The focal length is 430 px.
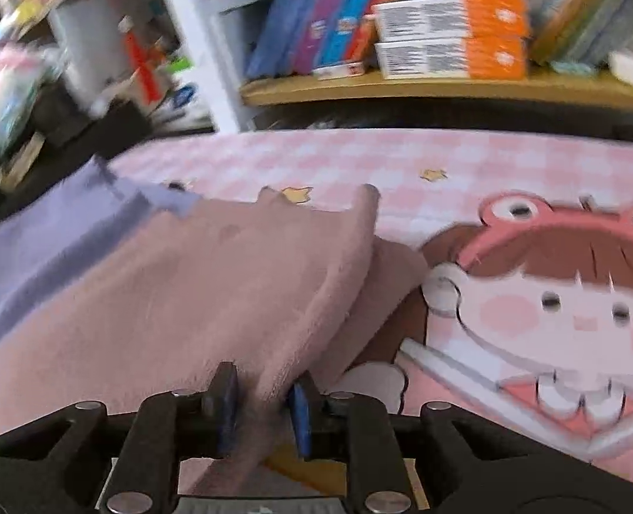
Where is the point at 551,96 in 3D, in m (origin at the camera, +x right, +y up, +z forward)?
(0.215, 0.144, 0.336)

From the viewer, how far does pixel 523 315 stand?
0.613 feet

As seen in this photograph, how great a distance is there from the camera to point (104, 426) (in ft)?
0.250

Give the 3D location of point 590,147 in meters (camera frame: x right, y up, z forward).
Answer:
(0.229, 0.090, 0.303)

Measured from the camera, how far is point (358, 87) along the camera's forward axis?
0.438 m

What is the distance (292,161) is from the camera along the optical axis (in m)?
0.398

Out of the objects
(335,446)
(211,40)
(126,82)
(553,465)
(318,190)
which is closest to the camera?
(553,465)

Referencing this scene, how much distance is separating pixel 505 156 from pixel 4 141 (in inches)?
25.40

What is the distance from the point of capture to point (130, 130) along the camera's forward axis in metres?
0.639

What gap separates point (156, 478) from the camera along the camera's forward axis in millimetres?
58

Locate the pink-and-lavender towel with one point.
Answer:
(167,291)

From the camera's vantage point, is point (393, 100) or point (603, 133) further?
point (393, 100)

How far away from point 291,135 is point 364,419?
0.414 m

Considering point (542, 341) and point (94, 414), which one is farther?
point (542, 341)

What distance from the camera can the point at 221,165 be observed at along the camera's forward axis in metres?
0.438

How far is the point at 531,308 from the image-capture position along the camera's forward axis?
190 millimetres

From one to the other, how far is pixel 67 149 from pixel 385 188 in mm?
487

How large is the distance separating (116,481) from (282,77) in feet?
1.873
